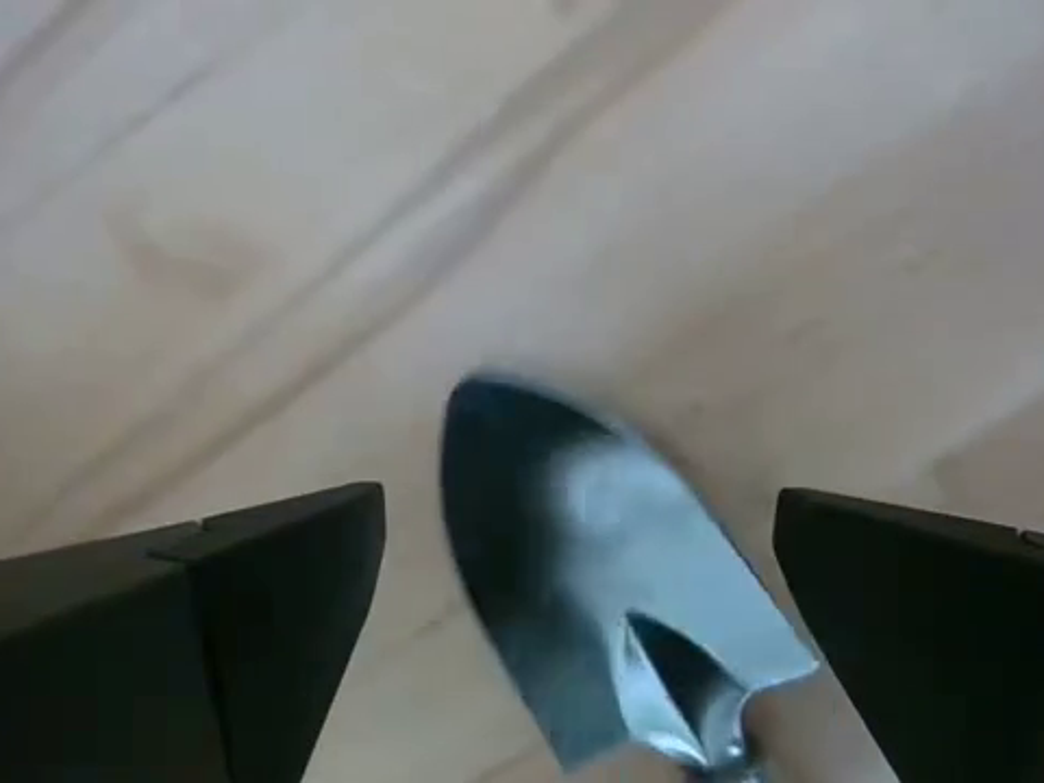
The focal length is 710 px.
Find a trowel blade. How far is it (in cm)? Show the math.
Pixel: (638, 629)
Opposite edges: (497, 646), (697, 499)
Size in pixels = √((697 - 497)² + (646 - 499)²) = 248 px
Actual size ≈ 4.4 cm
Distance from the camera = focal length · actual size / size in pixels = 710 · 4.4 / 248 = 12.6 cm
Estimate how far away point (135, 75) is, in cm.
11.8
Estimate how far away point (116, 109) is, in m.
0.120
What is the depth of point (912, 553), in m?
0.077
